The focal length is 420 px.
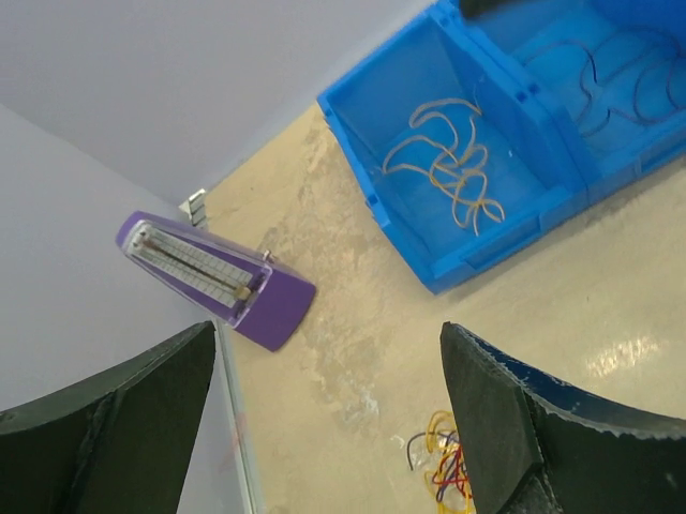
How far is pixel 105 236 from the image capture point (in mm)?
561

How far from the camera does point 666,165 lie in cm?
35.0

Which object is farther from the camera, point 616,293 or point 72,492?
point 616,293

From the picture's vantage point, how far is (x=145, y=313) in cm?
53.8

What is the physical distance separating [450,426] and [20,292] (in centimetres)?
43.9

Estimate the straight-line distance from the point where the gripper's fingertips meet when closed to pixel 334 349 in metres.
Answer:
0.314

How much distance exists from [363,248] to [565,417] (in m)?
0.421

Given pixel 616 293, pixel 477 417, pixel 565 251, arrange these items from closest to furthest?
pixel 477 417
pixel 616 293
pixel 565 251

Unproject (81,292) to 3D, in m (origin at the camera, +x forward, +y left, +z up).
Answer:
(0.477, 0.309, -0.037)

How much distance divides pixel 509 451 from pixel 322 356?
0.384m

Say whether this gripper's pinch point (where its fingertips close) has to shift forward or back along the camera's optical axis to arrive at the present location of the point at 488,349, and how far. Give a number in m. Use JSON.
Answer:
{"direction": "back", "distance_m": 0.036}

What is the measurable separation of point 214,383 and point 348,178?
319 millimetres

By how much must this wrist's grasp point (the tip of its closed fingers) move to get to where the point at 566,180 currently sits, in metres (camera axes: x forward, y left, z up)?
(0.175, -0.177, 0.087)

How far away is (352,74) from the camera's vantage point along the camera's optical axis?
43.9 centimetres

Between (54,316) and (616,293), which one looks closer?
(616,293)

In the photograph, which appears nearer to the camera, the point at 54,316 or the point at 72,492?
the point at 72,492

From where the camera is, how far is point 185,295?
16.48 inches

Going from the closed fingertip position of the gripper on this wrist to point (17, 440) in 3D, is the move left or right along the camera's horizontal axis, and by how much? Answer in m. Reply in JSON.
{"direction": "left", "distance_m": 0.039}

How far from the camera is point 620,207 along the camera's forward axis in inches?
14.09

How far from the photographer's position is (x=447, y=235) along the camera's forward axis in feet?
1.414

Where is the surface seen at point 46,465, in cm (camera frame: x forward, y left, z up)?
(6.4, 4.7, -3.2)

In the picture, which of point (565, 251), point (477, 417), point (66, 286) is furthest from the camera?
point (66, 286)

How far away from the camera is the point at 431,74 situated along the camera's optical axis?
46.4cm

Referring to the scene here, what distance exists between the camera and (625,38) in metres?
0.409

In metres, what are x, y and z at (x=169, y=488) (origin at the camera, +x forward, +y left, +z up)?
(0.108, 0.047, -0.060)

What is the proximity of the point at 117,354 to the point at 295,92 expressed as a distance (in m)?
0.455

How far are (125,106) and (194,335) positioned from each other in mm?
596
